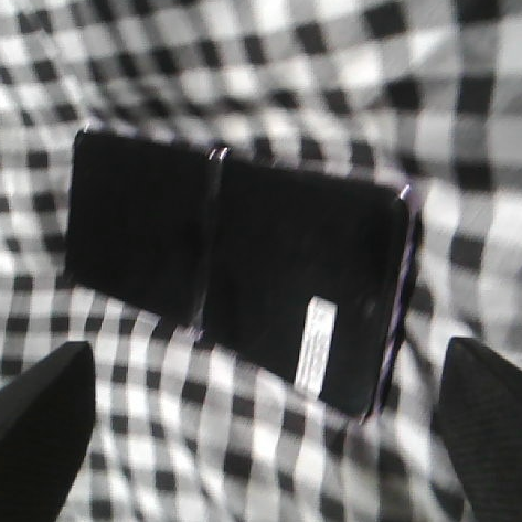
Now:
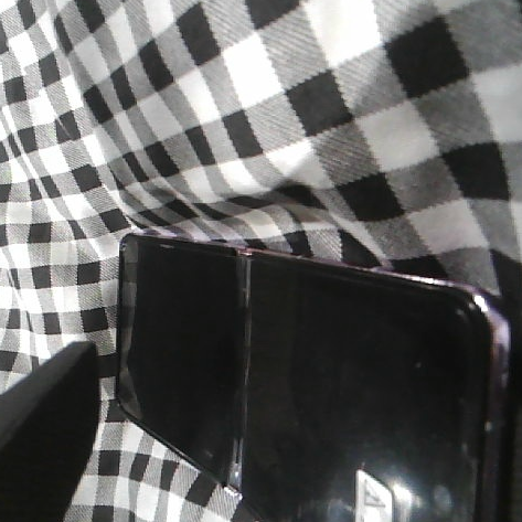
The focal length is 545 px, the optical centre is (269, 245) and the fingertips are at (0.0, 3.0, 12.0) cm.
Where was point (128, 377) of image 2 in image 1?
[79, 252]
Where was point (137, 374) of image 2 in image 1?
[91, 247]
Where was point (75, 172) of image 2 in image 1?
[34, 65]
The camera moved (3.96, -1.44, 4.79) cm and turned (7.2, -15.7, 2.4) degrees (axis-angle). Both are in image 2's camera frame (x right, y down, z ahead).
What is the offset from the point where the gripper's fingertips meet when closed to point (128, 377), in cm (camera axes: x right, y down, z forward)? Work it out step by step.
Same point in image 1: (79, 252)
Lens distortion: small
Without the rotation = (79, 252) rotated by (-7.2, 15.7, -2.4) degrees = (236, 324)
Parallax in x = 236 - 128 = 108 px
Pixels from centre = 236 - 269 = -33 px
Depth = (focal length * move right - pixels from centre * move ahead) / parallax = (545 * 3.96 - (-33) * 4.79) / 108 = (2158.2 - (-158.07)) / 108 = 2316.27 / 108 = 21.4 cm
Right of the camera = (x - centre x) * depth / focal length = (128 - 269) * 21.4 / 545 = -5.5 cm
Down from the camera = (y - centre y) * depth / focal length = (377 - 245) * 21.4 / 545 = 5.2 cm
Offset = (right, down, depth) - fingertips = (-5.5, 5.2, 21.4) - (0.0, 3.0, 12.0) = (-5.5, 2.2, 9.4) cm
Would the fingertips close on that exact spot? no
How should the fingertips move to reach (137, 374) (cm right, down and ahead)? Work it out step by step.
Same point in image 1: (91, 247)
Lens distortion: small
Without the rotation = (91, 247) rotated by (-7.2, 15.7, -2.4) degrees = (247, 319)
Parallax in x = 247 - 137 = 110 px
Pixels from centre = 247 - 269 = -22 px
Depth = (focal length * move right - pixels from centre * move ahead) / parallax = (545 * 3.96 - (-22) * 4.79) / 110 = (2158.2 - (-105.38)) / 110 = 2263.58 / 110 = 20.6 cm
Right of the camera = (x - centre x) * depth / focal length = (137 - 269) * 20.6 / 545 = -5.0 cm
Down from the camera = (y - centre y) * depth / focal length = (374 - 245) * 20.6 / 545 = 4.9 cm
Offset = (right, down, depth) - fingertips = (-5.0, 4.9, 20.6) - (0.0, 3.0, 12.0) = (-5.0, 1.9, 8.6) cm
Would the fingertips close on that exact spot? no
